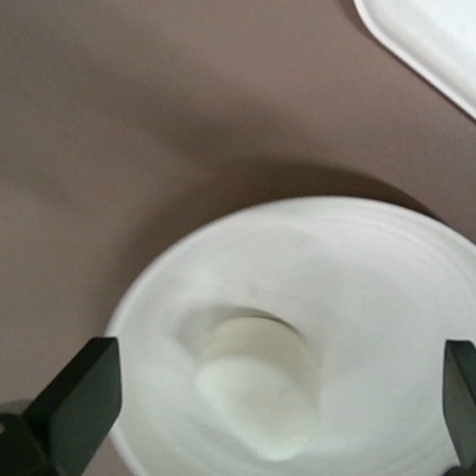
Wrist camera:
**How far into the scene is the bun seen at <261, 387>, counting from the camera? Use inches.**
10.1 inches

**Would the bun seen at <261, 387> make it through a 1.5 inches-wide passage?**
no

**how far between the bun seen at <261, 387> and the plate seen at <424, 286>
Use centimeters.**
9.0 centimeters

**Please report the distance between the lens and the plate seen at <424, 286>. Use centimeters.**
25.3 centimeters

